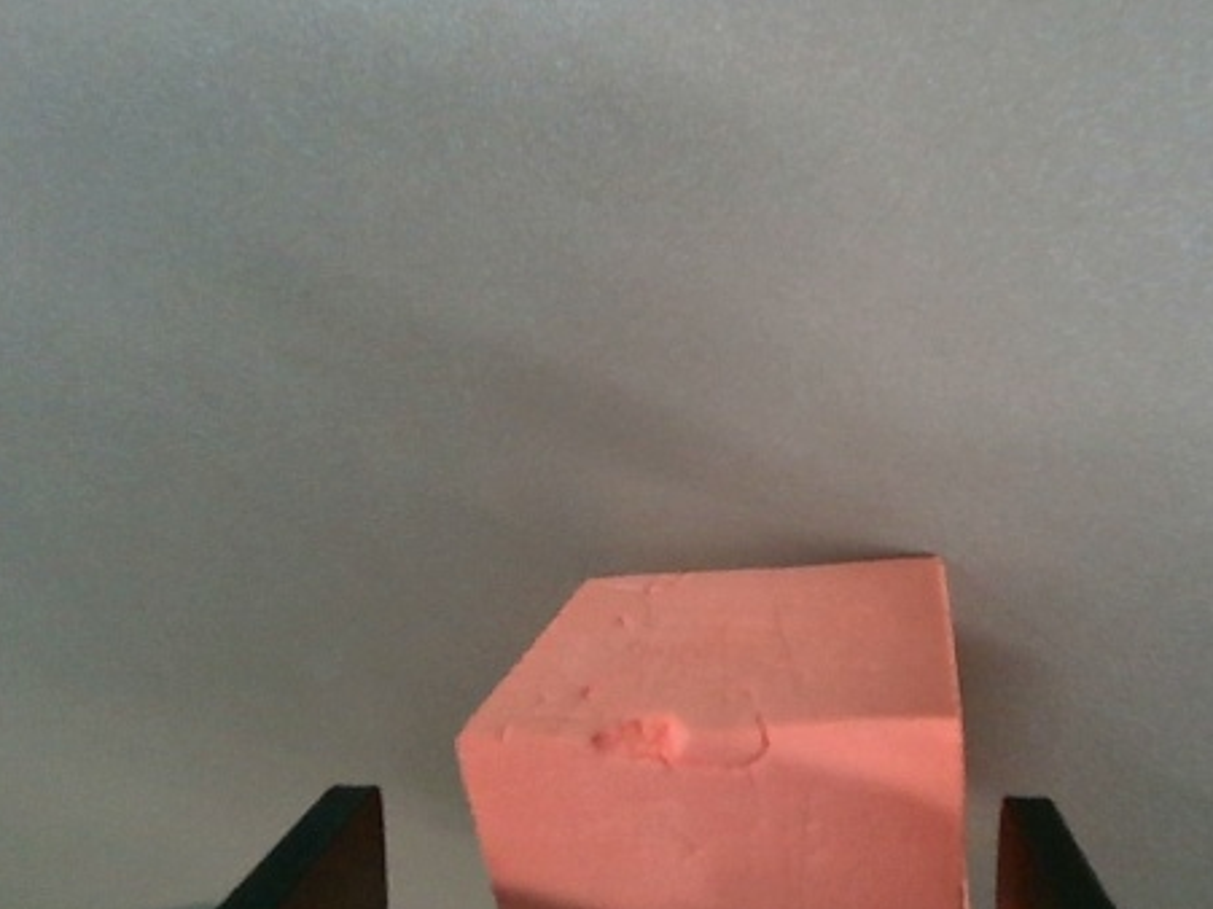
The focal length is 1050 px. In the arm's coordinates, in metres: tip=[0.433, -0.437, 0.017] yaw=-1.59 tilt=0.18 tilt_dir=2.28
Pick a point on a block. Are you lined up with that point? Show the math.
Block: pixel (716, 765)
Where the gripper would land: (693, 854)
Error right in the image ≈ 0.010 m
Error up in the image ≈ 0.034 m
Image right, in the arm's axes = (cos(yaw), sin(yaw)) = (cos(-1.59), sin(-1.59)) = (-0.019, -1.000)
Image up, in the arm's axes = (-sin(yaw), cos(yaw)) = (1.000, -0.019)
Move = error right × image right + error up × image up = 0.010 × (-0.019, -1.000) + 0.034 × (1.000, -0.019) = (0.034, -0.011) m
Goal = tip + move = (0.433, -0.437) + (0.034, -0.011) = (0.467, -0.448) m
Length of the move = √(0.034² + (-0.011)²) = 0.036 m
Lined up (within 0.02 m)? 0.036 ≥ 0.02, so no
